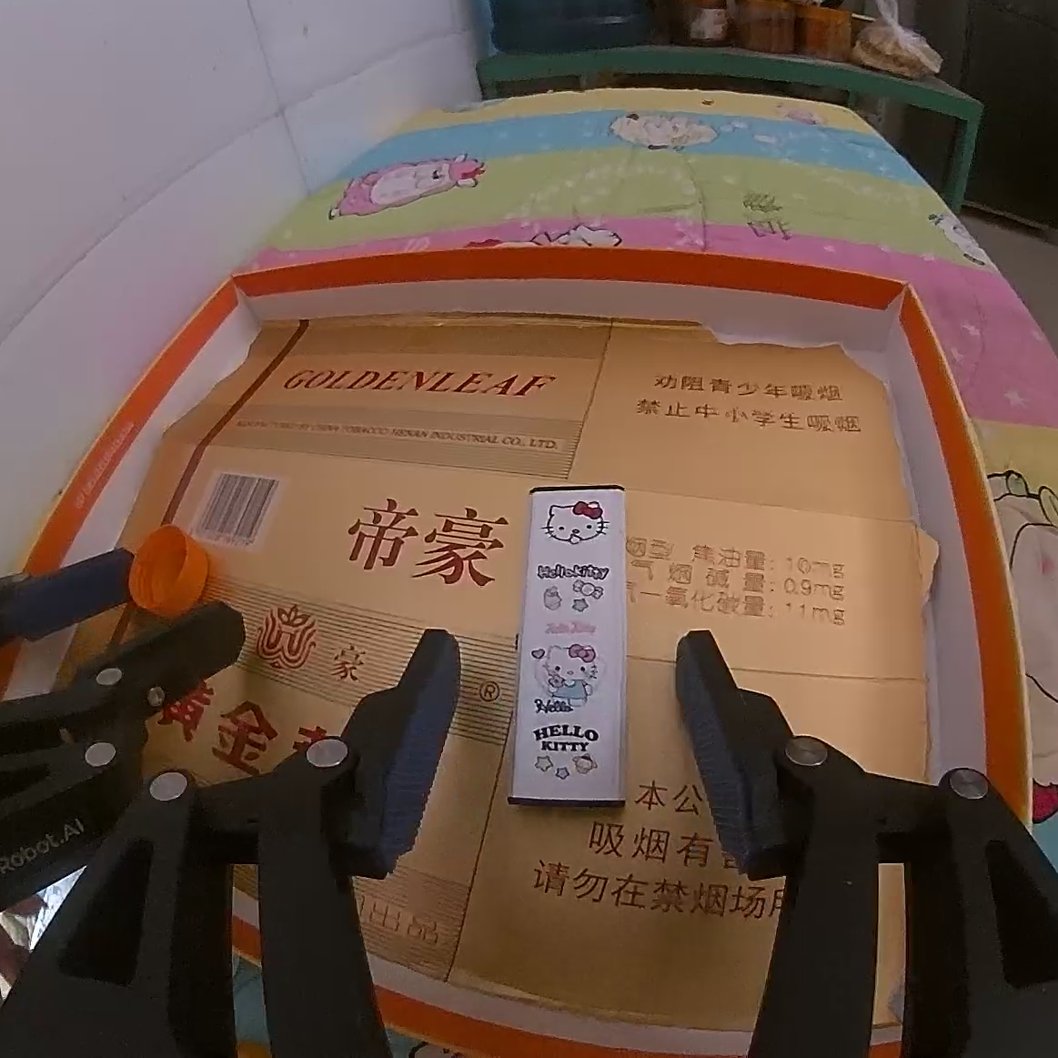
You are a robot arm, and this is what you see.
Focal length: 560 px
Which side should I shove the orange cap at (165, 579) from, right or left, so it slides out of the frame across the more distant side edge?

left

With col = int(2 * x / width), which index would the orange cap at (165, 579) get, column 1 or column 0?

column 0

